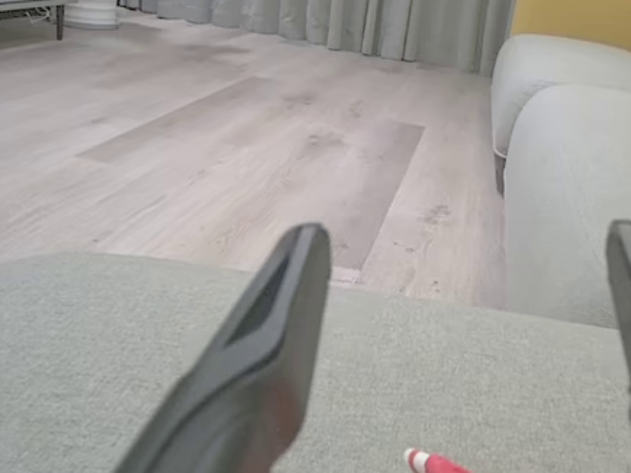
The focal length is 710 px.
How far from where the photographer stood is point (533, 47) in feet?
7.32

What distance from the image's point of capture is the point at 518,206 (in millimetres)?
1111

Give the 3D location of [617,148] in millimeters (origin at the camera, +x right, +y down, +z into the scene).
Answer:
(436, -127, 970)

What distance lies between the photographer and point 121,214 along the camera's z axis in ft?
4.79

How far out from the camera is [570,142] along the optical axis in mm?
1050

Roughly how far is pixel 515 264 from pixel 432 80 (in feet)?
7.93

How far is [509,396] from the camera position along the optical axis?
356mm

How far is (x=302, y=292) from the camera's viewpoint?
0.306ft

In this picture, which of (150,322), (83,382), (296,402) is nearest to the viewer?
(296,402)

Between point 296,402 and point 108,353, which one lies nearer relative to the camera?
point 296,402

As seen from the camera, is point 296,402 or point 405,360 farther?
point 405,360

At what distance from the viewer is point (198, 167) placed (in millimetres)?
1762

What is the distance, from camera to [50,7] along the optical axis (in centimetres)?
290.9

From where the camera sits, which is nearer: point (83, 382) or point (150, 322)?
point (83, 382)

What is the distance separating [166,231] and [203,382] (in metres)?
1.36

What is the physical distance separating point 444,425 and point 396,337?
0.298 feet

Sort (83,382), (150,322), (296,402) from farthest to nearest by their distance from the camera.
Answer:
(150,322) > (83,382) > (296,402)

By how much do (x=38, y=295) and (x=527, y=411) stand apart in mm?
285

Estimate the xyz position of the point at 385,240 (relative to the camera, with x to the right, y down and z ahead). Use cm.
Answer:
(14.6, 0.7, 147.9)

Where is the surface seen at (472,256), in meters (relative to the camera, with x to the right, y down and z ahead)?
(0.324, 0.041, 1.454)

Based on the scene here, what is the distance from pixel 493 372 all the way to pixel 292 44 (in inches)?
134.91

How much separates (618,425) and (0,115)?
189.8cm

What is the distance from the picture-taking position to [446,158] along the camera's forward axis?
6.830ft
